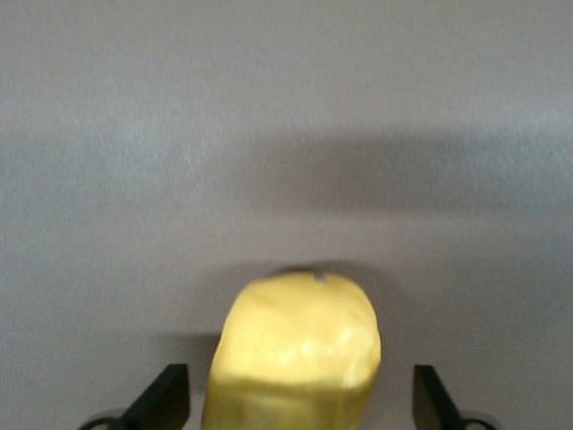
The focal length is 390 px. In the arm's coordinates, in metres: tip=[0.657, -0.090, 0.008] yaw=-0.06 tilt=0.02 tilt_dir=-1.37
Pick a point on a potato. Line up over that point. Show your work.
Potato: at (293, 369)
Going straight down, the gripper lands at: (301, 391)
Error right in the picture ≈ 0.000 m
Error up in the picture ≈ 0.024 m
Picture right, in the arm's axes = (cos(yaw), sin(yaw)) = (cos(-0.06), sin(-0.06)) = (0.998, -0.060)
Picture up, in the arm's axes = (-sin(yaw), cos(yaw)) = (0.060, 0.998)
Move = error right × picture right + error up × picture up = 0.000 × (0.998, -0.060) + 0.024 × (0.060, 0.998) = (0.001, 0.024) m
Goal = tip + move = (0.657, -0.090) + (0.001, 0.024) = (0.658, -0.066) m
Length of the move = √(0.001² + 0.024²) = 0.024 m
Lined up to begin with (within 0.02 m)? 0.024 ≥ 0.02, so no
